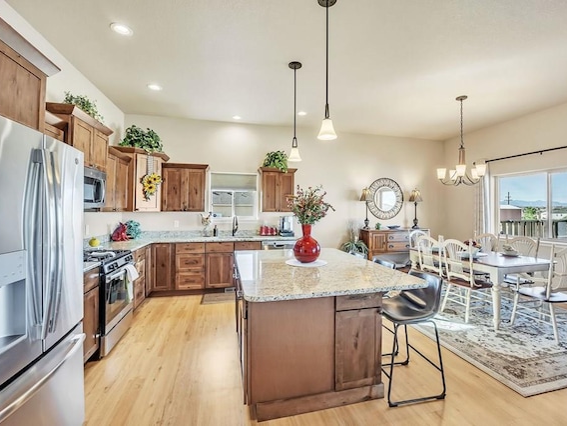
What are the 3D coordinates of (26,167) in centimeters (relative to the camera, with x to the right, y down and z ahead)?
(-119, -21, 139)

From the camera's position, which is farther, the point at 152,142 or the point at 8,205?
the point at 152,142

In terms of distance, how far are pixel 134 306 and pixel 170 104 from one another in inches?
118

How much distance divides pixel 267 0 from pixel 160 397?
10.4 feet

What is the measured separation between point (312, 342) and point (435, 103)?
4.07m

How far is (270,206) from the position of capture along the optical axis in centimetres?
529

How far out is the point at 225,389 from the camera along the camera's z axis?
7.51ft

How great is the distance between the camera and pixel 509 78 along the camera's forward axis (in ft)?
11.2

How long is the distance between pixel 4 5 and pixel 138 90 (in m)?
1.67

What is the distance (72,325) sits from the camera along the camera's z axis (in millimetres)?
1787

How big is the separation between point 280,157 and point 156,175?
2096mm

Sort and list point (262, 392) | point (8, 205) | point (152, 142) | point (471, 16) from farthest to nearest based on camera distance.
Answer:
point (152, 142)
point (471, 16)
point (262, 392)
point (8, 205)

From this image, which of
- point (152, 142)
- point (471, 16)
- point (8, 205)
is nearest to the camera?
point (8, 205)

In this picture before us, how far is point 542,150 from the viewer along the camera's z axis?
440 cm

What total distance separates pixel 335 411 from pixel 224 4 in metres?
3.20

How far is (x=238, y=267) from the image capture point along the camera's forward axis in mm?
2549

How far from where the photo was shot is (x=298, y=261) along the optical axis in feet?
8.91

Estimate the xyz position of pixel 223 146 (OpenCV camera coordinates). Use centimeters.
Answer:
(-112, -125, 543)

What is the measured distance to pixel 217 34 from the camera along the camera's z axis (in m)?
2.72

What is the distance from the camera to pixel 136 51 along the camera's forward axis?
3.06 meters

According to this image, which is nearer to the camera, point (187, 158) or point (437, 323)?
point (437, 323)

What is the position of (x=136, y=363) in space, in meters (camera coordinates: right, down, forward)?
(-1.35, 1.38, 2.70)

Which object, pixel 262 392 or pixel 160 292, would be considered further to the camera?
pixel 160 292
